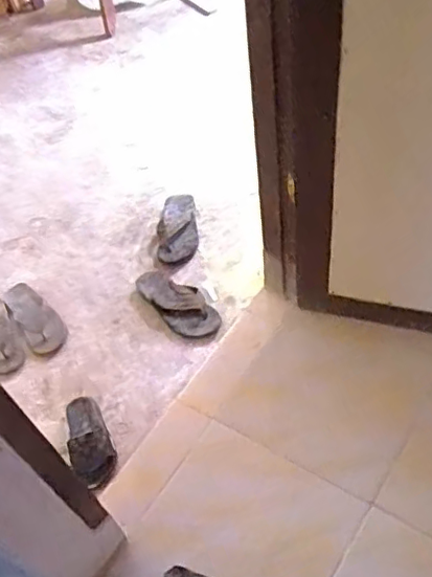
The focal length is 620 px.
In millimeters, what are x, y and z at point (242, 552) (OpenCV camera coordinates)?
(52, 536, 1204)

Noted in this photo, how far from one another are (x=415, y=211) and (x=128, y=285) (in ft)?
2.546

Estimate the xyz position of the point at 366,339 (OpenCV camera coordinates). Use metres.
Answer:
(0.366, 0.125, 1.475)

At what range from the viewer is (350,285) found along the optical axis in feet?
4.794

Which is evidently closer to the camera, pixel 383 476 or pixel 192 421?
pixel 383 476

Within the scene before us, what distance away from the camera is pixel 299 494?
4.154ft

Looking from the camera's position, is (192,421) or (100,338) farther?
(100,338)

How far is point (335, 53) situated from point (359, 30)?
6.3cm

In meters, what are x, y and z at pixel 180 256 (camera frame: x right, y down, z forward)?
(-0.096, -0.086, 1.740)

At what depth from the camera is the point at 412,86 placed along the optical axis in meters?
1.157

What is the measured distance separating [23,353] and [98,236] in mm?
423

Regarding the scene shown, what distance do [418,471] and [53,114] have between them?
1.680m

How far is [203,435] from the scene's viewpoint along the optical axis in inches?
54.55

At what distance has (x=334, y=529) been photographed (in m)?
1.201

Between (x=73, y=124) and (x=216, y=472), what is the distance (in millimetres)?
1346

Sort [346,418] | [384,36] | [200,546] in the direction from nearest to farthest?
[384,36] → [200,546] → [346,418]

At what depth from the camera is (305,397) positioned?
1.438m

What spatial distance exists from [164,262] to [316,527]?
84.3 centimetres

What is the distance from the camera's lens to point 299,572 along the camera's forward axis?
116.1 centimetres

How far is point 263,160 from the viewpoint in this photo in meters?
1.370

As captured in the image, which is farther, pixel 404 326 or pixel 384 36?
pixel 404 326

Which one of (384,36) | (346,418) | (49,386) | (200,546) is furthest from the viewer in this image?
(49,386)

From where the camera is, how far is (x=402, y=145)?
4.099 ft
